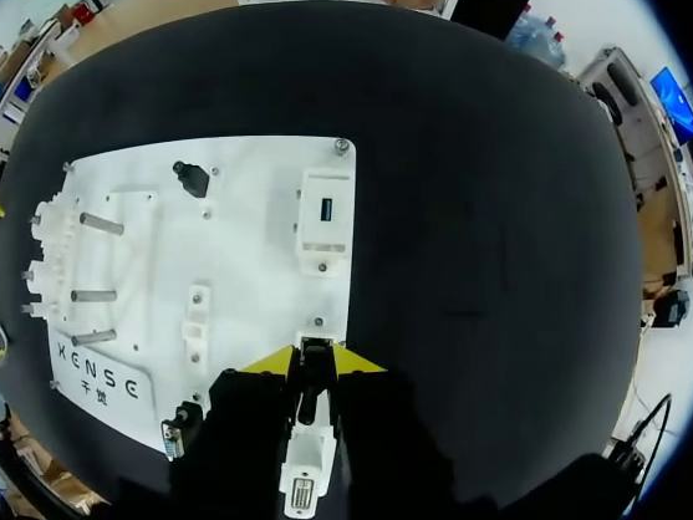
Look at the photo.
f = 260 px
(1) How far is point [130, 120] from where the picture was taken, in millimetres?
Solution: The distance from the camera to point [130, 120] is 159 millimetres.
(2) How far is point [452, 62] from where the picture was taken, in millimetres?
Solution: The distance from the camera to point [452, 62] is 188 millimetres.
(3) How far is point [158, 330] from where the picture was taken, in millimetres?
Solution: The distance from the camera to point [158, 330] is 141 millimetres.
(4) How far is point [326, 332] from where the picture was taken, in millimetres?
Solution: The distance from the camera to point [326, 332] is 149 millimetres.
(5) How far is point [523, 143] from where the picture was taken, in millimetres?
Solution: The distance from the camera to point [523, 143] is 183 millimetres.
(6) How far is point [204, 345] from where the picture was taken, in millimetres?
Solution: The distance from the camera to point [204, 345] is 143 millimetres.
